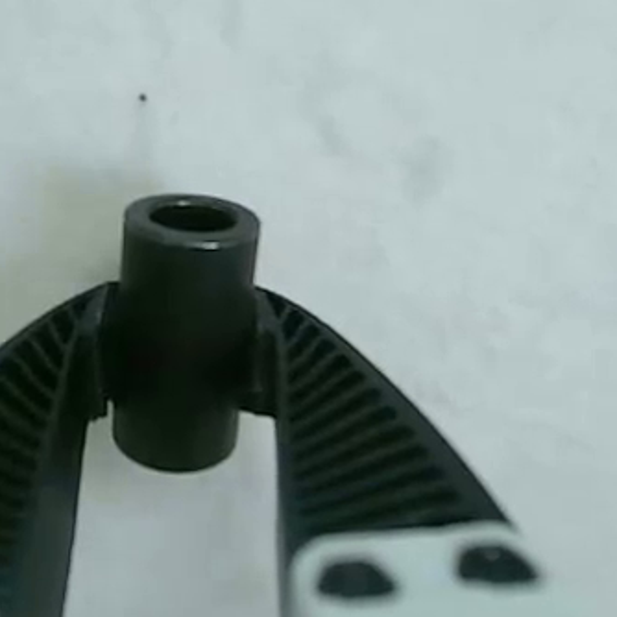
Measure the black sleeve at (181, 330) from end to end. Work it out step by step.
Physical size ≈ 4.0 cm
Opposite edges: (181, 194), (181, 471)
Size in pixels = 471 - 194 = 277 px
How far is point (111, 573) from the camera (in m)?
0.143
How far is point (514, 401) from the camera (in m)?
0.141
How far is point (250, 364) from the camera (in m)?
0.120
